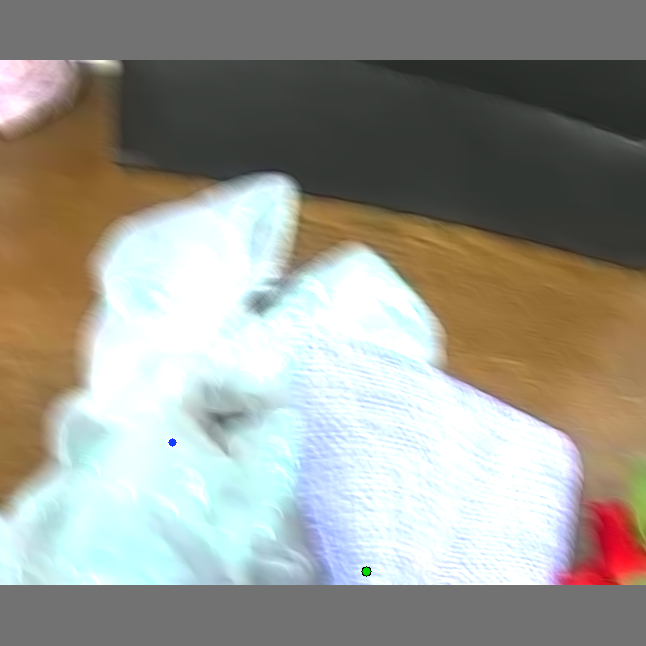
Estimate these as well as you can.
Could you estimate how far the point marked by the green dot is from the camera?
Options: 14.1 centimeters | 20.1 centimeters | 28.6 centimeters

14.1 centimeters

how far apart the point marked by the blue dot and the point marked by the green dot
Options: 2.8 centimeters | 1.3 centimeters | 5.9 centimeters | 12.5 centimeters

5.9 centimeters

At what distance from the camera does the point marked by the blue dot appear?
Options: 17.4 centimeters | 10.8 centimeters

17.4 centimeters

